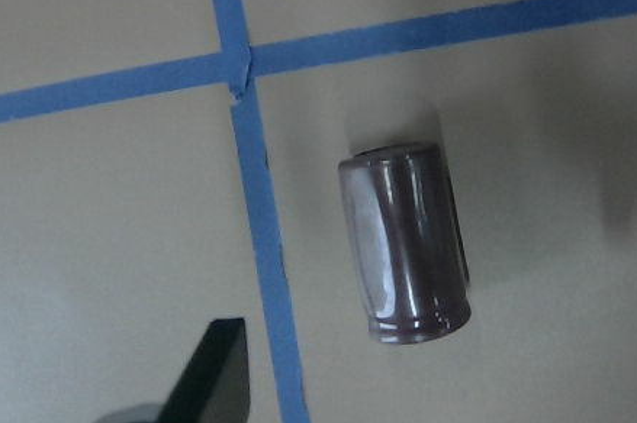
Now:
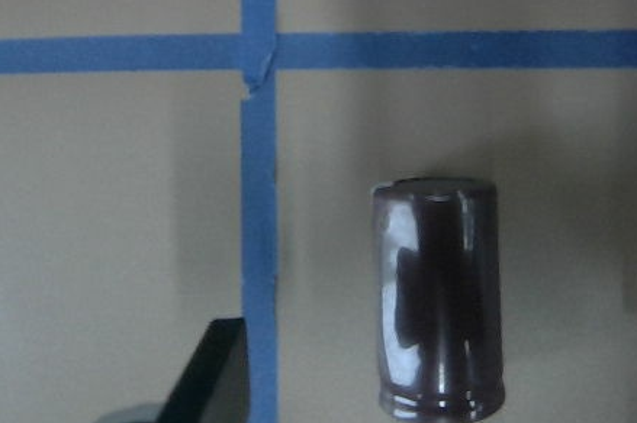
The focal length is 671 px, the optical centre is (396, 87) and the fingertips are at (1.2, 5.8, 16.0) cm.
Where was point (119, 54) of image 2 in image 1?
[128, 84]
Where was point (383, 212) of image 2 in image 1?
[348, 180]
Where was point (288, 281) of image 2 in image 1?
[291, 248]
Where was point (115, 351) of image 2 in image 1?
[163, 324]
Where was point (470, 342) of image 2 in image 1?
[431, 272]
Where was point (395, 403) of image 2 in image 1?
[381, 331]
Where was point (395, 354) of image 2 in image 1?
[374, 292]
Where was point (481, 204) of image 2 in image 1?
[423, 162]
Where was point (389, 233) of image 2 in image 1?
[354, 197]
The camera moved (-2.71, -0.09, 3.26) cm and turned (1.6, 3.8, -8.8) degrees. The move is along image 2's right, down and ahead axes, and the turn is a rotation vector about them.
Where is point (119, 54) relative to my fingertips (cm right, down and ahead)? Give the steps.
Match in image 1: (128, 84)
Lens distortion: small
Corrected for the turn = (128, 84) rotated by (-1.6, -3.8, 8.8) degrees = (78, 57)
Shift in x = 78 - 119 = -41 px
Pixels from centre = 78 - 396 = -318 px
Depth = (focal length * move right - pixels from centre * move ahead) / shift = (671 * (-2.71) - (-318) * 3.26) / (-41) = (-1818.41 - (-1036.68)) / (-41) = -781.73 / (-41) = 19.1 cm
Right of the camera = (x - centre x) * depth / focal length = (119 - 396) * 19.1 / 671 = -7.9 cm
Down from the camera = (y - centre y) * depth / focal length = (54 - 87) * 19.1 / 671 = -0.9 cm
From the fingertips = (right, down, depth) - fingertips = (-7.9, -0.9, 19.1) - (1.2, 5.8, 16.0) = (-9.1, -6.7, 3.1) cm
Would closing now pinch that exact spot? no
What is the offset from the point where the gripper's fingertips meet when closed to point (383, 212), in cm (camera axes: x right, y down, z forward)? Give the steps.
Match in image 1: (348, 180)
Lens distortion: small
Corrected for the turn = (348, 180) rotated by (-1.6, -3.8, 8.8) degrees = (288, 188)
Shift in x = 288 - 383 = -95 px
Pixels from centre = 288 - 396 = -108 px
Depth = (focal length * move right - pixels from centre * move ahead) / shift = (671 * (-2.71) - (-108) * 3.26) / (-95) = (-1818.41 - (-352.08)) / (-95) = -1466.33 / (-95) = 15.4 cm
Right of the camera = (x - centre x) * depth / focal length = (383 - 396) * 15.4 / 671 = -0.3 cm
Down from the camera = (y - centre y) * depth / focal length = (212 - 87) * 15.4 / 671 = 2.9 cm
From the fingertips = (right, down, depth) - fingertips = (-0.3, 2.9, 15.4) - (1.2, 5.8, 16.0) = (-1.5, -2.9, -0.6) cm
Would closing now pinch that exact spot? no
